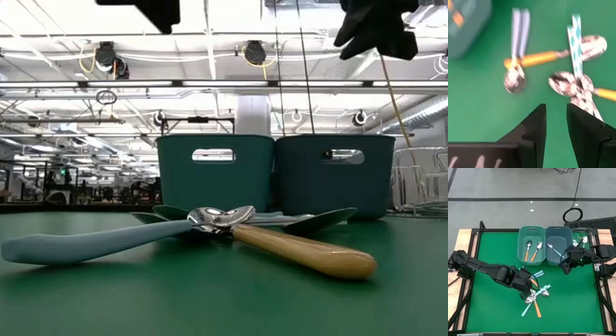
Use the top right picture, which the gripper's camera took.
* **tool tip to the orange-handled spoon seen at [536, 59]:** 18.9 cm
